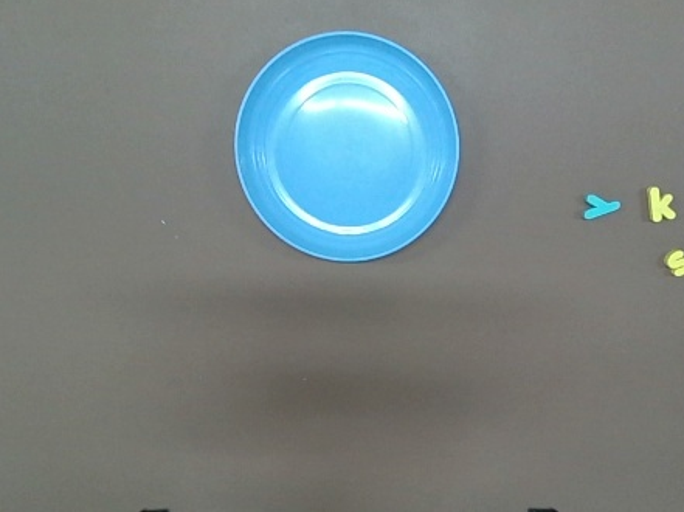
- Can you tell how far the point at (659,362) is from the camera? Answer in metres.
= 0.580
- what depth is the point at (669,473) at
Answer in metres.
= 0.599
- What's the distance to the point at (152,143) from the camera position? Answer in metres.
= 0.572
- How far does the point at (24,199) lie from the point of view of this shot? Answer in metres.
= 0.588
- How far from the camera would you say the point at (509,473) is? Answer in metres.
= 0.609
- camera to the point at (618,486) distance pls
Answer in metres.
= 0.605
